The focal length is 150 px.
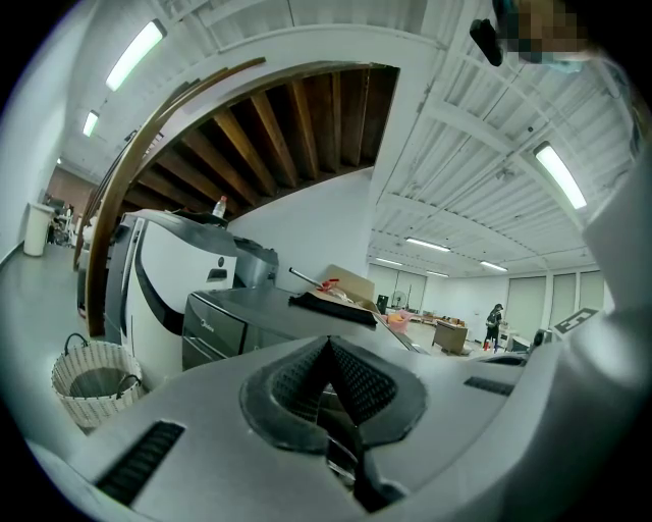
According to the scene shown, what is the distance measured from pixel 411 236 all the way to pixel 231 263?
13.631 feet

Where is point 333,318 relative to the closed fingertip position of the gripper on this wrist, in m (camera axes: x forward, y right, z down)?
(0.390, 0.015, 0.144)

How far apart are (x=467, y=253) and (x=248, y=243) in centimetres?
527.9

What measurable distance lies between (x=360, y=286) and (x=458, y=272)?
4.50m

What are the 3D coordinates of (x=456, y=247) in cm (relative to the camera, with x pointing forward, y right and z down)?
(347.6, 356.2, -35.5)

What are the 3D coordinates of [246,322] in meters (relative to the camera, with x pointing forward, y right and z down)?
(0.285, -0.168, 0.130)

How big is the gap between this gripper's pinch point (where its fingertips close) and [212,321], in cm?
33.5

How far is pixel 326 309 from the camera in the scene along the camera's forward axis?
579 mm

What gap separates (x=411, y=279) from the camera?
4912 millimetres

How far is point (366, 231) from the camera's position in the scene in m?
1.92

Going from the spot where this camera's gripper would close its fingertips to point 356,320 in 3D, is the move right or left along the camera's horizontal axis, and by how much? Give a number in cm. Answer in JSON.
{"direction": "right", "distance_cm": 9.7}

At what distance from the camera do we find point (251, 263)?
1206mm

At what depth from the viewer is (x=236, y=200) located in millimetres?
1690

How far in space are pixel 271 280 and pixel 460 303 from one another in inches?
234.70

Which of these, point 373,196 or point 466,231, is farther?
point 466,231

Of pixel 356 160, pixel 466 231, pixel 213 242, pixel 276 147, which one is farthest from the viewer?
pixel 466 231

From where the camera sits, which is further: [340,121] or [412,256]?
[412,256]

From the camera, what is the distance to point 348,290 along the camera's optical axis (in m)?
1.58

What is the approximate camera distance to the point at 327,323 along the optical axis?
0.42 m

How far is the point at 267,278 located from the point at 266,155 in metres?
1.16

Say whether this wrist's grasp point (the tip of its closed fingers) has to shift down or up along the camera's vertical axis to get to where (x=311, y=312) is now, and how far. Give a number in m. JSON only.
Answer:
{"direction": "down", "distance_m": 0.126}

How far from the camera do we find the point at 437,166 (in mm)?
1503

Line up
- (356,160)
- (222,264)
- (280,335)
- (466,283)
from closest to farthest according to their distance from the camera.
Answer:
(280,335)
(222,264)
(356,160)
(466,283)

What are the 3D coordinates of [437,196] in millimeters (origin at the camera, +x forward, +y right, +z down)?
(2043, 1766, -1021)

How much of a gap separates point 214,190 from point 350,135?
4.924 ft

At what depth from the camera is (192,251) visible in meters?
0.52

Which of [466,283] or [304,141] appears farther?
[466,283]
